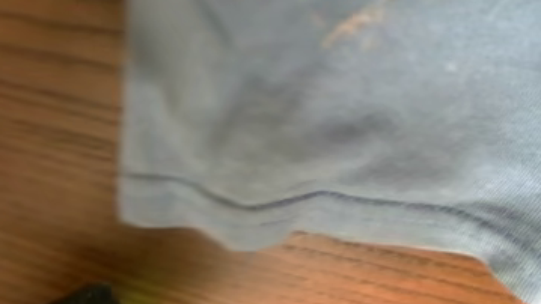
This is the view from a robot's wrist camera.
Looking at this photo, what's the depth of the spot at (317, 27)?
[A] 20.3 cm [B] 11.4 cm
[B] 11.4 cm
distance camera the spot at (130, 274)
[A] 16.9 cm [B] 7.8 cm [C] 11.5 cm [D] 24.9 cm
[A] 16.9 cm
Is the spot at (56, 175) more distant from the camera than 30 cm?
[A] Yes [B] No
[B] No
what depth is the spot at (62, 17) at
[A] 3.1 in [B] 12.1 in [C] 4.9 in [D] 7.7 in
[C] 4.9 in
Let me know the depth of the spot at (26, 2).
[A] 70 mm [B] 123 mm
[B] 123 mm
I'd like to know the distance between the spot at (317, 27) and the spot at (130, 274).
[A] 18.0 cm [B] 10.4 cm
[B] 10.4 cm
